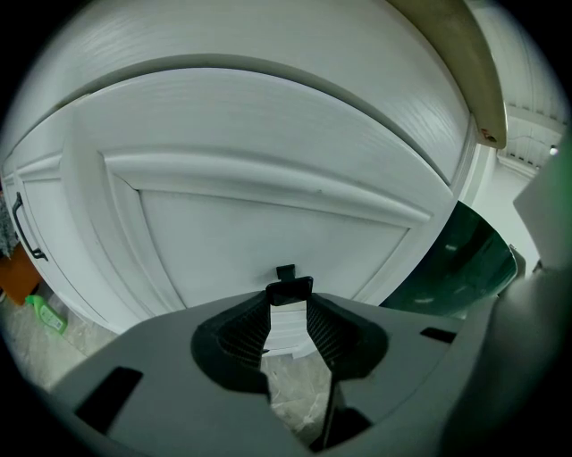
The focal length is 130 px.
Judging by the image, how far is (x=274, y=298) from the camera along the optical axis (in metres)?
0.093
